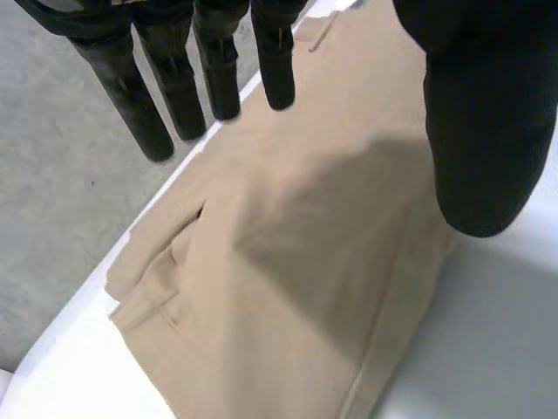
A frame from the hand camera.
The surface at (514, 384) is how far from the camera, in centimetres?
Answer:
19.8cm
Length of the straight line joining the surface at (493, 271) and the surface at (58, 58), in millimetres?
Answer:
681mm
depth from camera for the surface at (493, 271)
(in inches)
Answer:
9.6in
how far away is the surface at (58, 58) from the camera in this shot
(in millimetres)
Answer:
565mm
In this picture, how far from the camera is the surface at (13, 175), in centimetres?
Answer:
56.7cm
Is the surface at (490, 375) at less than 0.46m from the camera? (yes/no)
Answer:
yes
